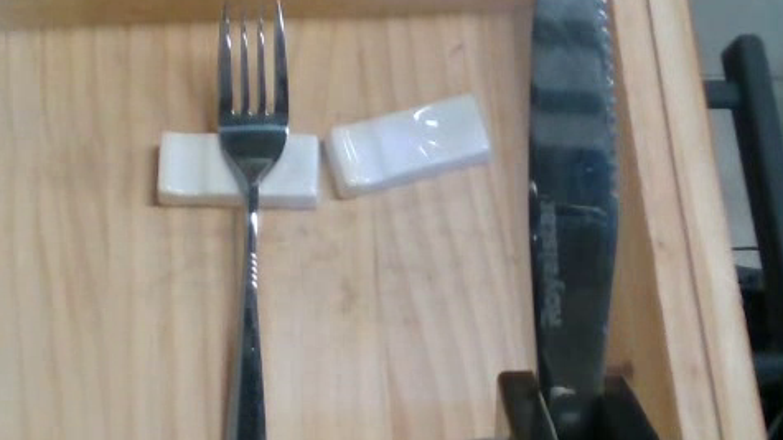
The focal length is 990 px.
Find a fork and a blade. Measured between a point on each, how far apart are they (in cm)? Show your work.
Fork: pixel (253, 135), depth ≈ 46.6 cm
Blade: pixel (571, 94), depth ≈ 16.8 cm
Gap across the image ≈ 9.8 cm
Depth gap = 46.6 − 16.8 = 29.8 cm
Straight-line distance = √(gap across the image² + depth gap²) = √(9.8² + 29.8²) = 31.4 cm
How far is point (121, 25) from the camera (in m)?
0.503
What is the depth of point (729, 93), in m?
0.634
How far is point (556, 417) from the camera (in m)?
0.170
